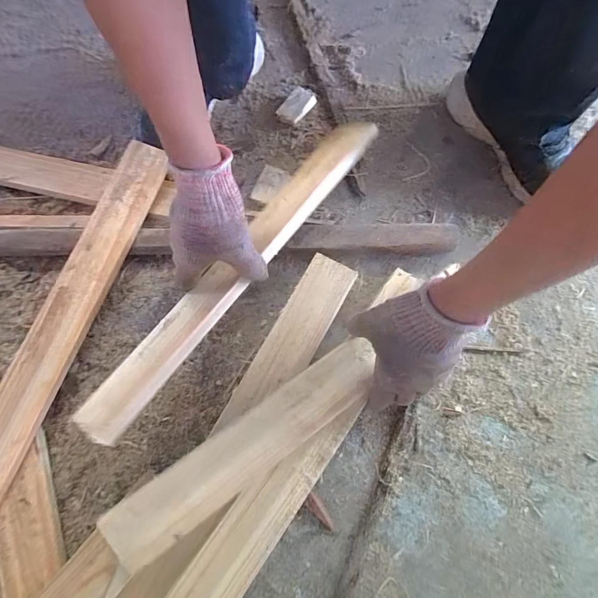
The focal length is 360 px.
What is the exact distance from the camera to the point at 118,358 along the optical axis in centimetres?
46.3

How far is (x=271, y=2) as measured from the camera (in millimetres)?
665

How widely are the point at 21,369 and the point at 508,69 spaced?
666 millimetres

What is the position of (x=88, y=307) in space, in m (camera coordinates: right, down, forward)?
(-0.264, 0.011, 0.451)

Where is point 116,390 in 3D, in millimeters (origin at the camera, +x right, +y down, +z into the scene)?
(-183, 91, 360)

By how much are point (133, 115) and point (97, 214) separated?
21.6 cm

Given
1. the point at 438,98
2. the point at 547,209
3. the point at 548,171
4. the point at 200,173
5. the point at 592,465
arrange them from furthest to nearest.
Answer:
the point at 438,98, the point at 548,171, the point at 592,465, the point at 200,173, the point at 547,209

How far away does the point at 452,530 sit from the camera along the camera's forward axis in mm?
404

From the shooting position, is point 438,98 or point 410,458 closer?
point 410,458

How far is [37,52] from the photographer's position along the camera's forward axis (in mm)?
647

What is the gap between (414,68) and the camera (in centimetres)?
61.6

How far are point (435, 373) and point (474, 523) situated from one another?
18.8cm

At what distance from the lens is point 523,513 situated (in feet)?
1.343

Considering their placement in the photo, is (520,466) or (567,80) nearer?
(567,80)

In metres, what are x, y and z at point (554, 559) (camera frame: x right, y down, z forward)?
(0.279, 0.285, 0.393)

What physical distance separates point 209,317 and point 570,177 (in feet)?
1.047

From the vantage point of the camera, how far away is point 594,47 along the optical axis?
13.52 inches

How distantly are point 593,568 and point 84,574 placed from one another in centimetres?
53.7

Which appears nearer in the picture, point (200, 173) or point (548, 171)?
point (200, 173)

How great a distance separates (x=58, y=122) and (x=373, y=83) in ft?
1.743

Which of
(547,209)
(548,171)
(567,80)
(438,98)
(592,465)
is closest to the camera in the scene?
(547,209)

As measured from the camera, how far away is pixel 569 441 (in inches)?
17.06

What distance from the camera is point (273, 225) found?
0.436m
